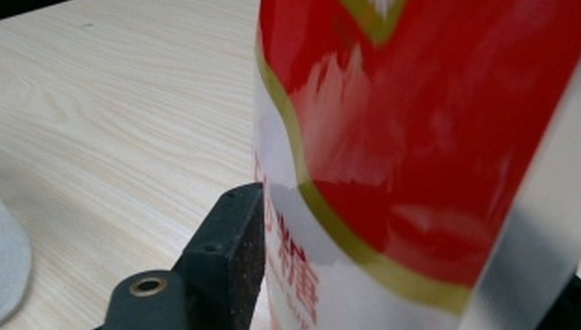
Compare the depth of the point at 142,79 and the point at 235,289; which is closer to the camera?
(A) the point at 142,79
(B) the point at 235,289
B
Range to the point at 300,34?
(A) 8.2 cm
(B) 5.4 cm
A
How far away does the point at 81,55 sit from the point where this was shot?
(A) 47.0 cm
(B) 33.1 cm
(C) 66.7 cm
A
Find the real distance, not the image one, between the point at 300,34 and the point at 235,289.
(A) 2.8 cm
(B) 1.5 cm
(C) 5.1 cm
C
